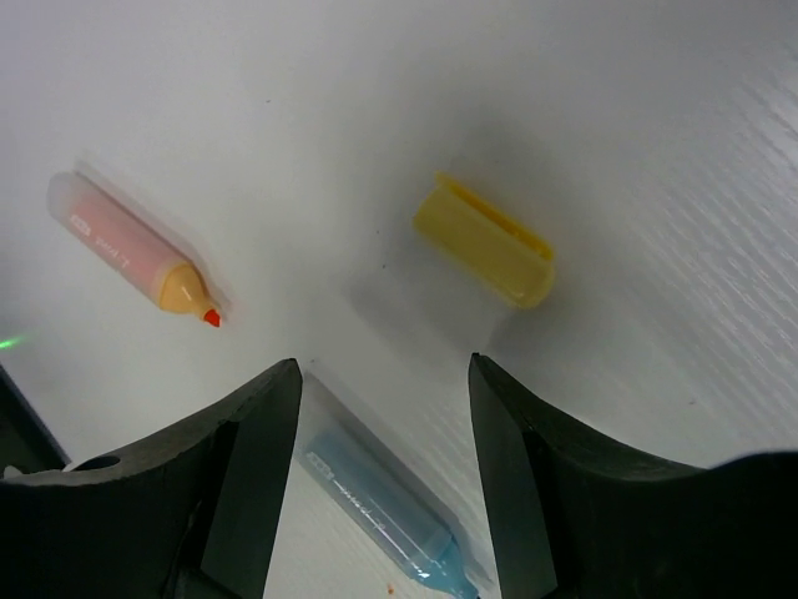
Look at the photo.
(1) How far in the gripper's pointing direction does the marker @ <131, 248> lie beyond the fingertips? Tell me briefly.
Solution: Measured along the approach axis, the fingertips are short of the marker @ <131, 248> by 6.4 centimetres.
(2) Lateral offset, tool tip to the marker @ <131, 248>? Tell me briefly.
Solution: To line the gripper up with the marker @ <131, 248>, it needs to move 10.4 centimetres left.
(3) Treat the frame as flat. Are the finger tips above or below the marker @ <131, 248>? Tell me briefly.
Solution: The finger tips appear below the marker @ <131, 248> in the frame.
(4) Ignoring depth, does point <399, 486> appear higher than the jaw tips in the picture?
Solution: No.
